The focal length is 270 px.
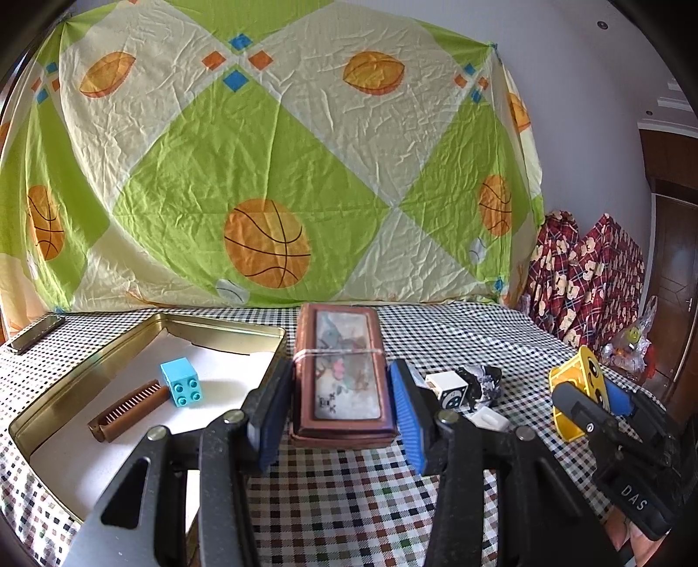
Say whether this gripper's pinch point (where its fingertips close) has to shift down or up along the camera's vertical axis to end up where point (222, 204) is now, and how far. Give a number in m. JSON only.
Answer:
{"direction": "up", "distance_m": 0.192}

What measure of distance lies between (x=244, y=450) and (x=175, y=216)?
1.449 feet

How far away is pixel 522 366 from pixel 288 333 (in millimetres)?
383

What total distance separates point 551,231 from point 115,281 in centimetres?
119.6

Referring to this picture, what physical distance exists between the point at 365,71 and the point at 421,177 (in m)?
0.258

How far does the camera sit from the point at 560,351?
38.0 cm

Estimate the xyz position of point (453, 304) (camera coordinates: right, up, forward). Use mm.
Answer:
(266, -15, 592)

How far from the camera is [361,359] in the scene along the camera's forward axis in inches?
4.55

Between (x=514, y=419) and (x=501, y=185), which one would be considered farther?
(x=501, y=185)

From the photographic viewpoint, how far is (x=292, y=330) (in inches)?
16.80

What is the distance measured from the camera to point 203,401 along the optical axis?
23.1 cm

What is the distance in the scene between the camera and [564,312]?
632mm

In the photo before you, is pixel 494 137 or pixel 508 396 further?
pixel 494 137

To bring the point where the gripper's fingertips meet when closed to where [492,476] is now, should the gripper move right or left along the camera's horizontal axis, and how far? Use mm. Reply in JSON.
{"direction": "right", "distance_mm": 129}

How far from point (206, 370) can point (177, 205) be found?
0.931 feet

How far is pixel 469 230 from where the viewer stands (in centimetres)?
56.5

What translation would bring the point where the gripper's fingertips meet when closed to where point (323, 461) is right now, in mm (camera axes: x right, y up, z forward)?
(-14, -99, 59)

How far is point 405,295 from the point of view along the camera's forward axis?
0.565 m

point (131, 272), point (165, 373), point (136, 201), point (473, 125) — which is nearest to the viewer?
point (165, 373)

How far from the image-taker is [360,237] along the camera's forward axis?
493 mm

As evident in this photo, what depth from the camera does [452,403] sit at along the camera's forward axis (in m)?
0.255

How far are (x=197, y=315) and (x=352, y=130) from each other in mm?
447

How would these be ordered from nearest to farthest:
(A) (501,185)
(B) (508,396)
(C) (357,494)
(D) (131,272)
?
(C) (357,494)
(B) (508,396)
(D) (131,272)
(A) (501,185)

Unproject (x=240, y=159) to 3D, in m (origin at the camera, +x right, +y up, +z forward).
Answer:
(-0.170, 0.233, 0.381)

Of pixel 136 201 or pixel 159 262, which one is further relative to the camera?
pixel 159 262

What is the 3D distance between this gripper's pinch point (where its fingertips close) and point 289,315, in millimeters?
366

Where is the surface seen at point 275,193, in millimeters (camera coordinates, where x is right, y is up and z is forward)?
(-113, 179, 420)
